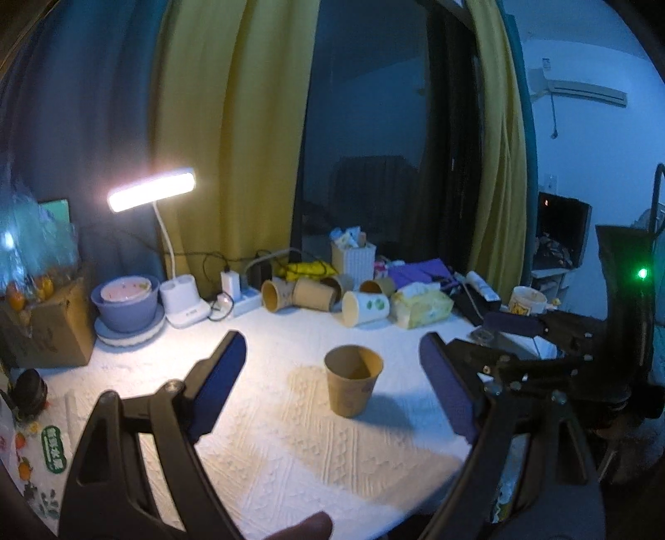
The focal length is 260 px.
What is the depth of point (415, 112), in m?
1.023
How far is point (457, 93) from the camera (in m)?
0.909
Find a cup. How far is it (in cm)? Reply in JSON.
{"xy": [354, 368], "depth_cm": 33.5}
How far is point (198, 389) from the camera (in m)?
0.071
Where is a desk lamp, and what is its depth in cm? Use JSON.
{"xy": [185, 308], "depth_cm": 50.1}
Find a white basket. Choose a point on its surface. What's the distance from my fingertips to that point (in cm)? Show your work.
Where the fingertips would meet: at (330, 335), depth ≈ 13.1 cm
White basket: at (356, 261), depth ≈ 67.1 cm
Ahead = object depth - fingertip depth = 67.1 - 13.1 = 54.0 cm
Right of the fingertips ≈ 7.0 cm
Down from the fingertips ≈ -5.4 cm
Distance = √(ahead² + right² + down²) = √(54.0² + 7.0² + (-5.4)²) = 54.7 cm
